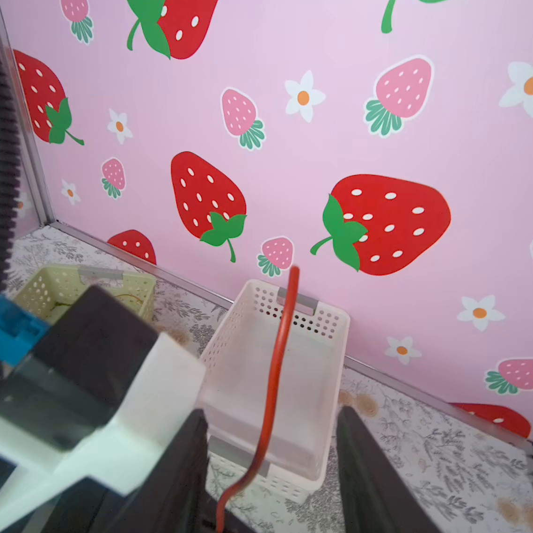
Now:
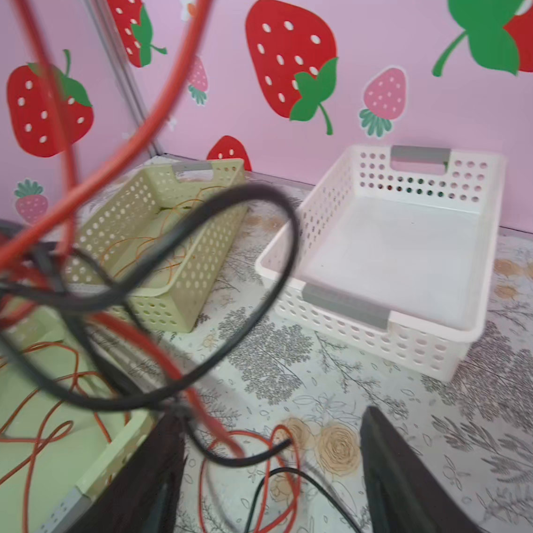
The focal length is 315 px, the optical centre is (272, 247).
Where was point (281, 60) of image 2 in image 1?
[199, 197]
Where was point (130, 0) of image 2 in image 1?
[51, 88]
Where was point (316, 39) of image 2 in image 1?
[231, 197]
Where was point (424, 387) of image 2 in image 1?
[286, 508]
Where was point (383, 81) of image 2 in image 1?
[277, 243]
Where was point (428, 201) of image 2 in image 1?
[300, 331]
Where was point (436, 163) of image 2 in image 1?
[308, 306]
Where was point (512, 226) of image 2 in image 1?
[351, 359]
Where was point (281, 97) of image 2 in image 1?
[195, 221]
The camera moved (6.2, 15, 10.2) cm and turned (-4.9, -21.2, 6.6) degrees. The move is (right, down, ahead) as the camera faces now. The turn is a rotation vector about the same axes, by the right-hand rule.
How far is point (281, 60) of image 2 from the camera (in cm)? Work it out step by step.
Same point in image 1: (199, 197)
Lens distortion: small, but non-square pixels can throw off triangulation
Depth by eye ~ 52.7 cm
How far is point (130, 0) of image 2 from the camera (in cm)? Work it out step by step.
Same point in image 1: (51, 88)
Lens distortion: small, but non-square pixels can throw off triangulation
Depth by eye ~ 65.2 cm
